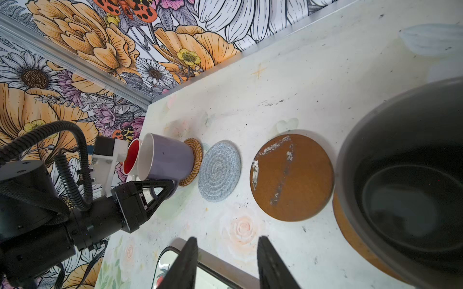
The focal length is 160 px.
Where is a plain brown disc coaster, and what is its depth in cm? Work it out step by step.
Position in the image: (292, 177)
Opposite edges: (291, 134), (291, 221)
Size in the image = 221 - 134 = 87 px
Physical size ≈ 10.7 cm
Distance = focal length × physical size / size in the image = 160 × 10.7 / 87 = 19.7 cm
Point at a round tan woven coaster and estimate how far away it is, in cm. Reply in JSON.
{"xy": [197, 163], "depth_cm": 34.8}
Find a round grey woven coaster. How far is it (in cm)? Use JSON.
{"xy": [219, 170], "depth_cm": 30.4}
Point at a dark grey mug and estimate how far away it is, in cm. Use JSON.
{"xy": [401, 187], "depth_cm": 14.5}
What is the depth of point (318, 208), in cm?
18.3
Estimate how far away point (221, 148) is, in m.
0.317
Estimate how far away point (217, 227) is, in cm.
27.8
